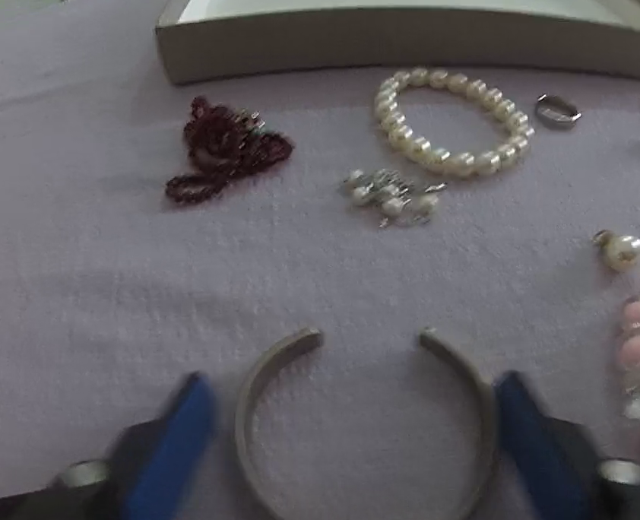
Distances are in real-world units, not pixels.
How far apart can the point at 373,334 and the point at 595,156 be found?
5.19 inches

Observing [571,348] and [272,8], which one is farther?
[272,8]

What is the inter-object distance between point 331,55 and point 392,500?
19.5 centimetres

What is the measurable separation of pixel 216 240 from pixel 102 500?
10.2cm

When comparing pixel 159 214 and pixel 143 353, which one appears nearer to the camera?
pixel 143 353

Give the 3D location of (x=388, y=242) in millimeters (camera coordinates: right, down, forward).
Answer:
(22, -6, 153)

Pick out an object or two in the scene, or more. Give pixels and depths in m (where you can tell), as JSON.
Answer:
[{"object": "grey open cuff bangle", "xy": [365, 452]}, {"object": "ring", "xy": [557, 114]}, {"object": "empty grey tray", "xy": [434, 53], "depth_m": 0.213}, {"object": "single pearl", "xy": [622, 248], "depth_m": 0.135}, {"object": "white pearl bracelet", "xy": [453, 133]}, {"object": "dark red bead string", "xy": [229, 152]}]

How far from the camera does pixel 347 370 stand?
0.13 metres

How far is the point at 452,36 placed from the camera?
0.20 meters

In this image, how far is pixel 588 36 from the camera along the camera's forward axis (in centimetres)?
19.7

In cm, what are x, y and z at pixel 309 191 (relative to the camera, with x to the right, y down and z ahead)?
(-0.4, -2.5, 16.9)

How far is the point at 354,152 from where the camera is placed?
0.595 feet

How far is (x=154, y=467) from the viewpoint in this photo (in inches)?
3.19

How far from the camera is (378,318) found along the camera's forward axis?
0.14m

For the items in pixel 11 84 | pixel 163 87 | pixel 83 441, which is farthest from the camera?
pixel 11 84

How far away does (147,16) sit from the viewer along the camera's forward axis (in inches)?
11.64

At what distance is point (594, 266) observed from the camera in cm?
14.1

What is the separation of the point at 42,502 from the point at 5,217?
157 mm
